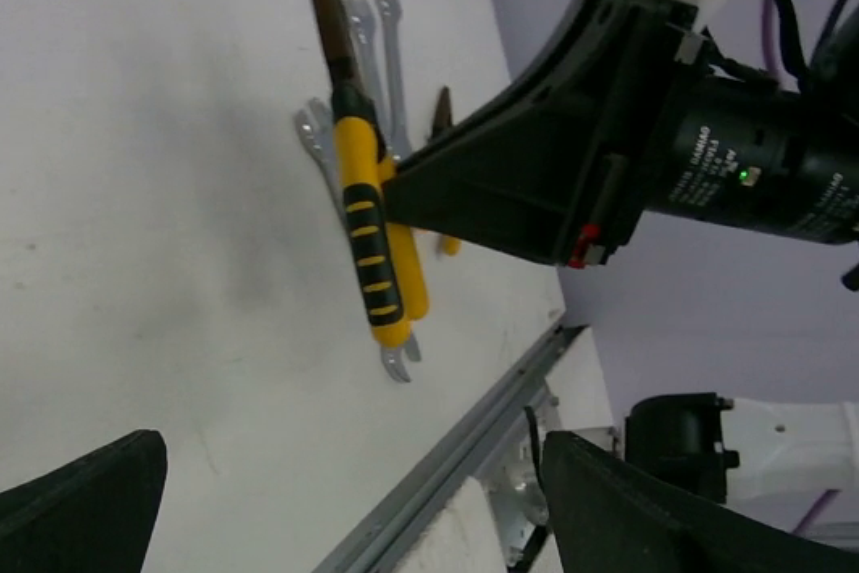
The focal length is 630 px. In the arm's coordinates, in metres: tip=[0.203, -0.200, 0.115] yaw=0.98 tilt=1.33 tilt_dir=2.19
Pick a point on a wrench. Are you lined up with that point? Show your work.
Wrench: at (391, 10)
Where the gripper would land, going straight down: (59, 477)
Gap right in the picture ≈ 0.204 m
Gap up in the picture ≈ 0.365 m
Picture right, in the arm's axes = (cos(yaw), sin(yaw)) = (cos(0.98), sin(0.98)) = (0.557, 0.830)
Picture up, in the arm's axes = (-sin(yaw), cos(yaw)) = (-0.830, 0.557)
Move = gap right * picture right + gap up * picture up = 0.204 * (0.557, 0.830) + 0.365 * (-0.830, 0.557) = (-0.189, 0.373) m
Target = tip + move = (0.203, -0.200) + (-0.189, 0.373) = (0.014, 0.173) m
Length of the move = sqrt((-0.189)^2 + 0.373^2) = 0.418 m
Lined up (within 0.02 m)? 0.418 >= 0.02, so no
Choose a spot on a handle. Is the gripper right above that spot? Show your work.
Handle: at (359, 147)
Where the gripper would land, going straight down: (59, 477)
Gap right in the picture ≈ 0.037 m
Gap up in the picture ≈ 0.112 m
Picture right, in the arm's axes = (cos(yaw), sin(yaw)) = (cos(0.98), sin(0.98)) = (0.557, 0.830)
Picture up, in the arm's axes = (-sin(yaw), cos(yaw)) = (-0.830, 0.557)
Move = gap right * picture right + gap up * picture up = 0.037 * (0.557, 0.830) + 0.112 * (-0.830, 0.557) = (-0.072, 0.093) m
Target = tip + move = (0.203, -0.200) + (-0.072, 0.093) = (0.131, -0.107) m
Length of the move = sqrt((-0.072)^2 + 0.093^2) = 0.118 m
Lined up (within 0.02 m)? 0.118 >= 0.02, so no
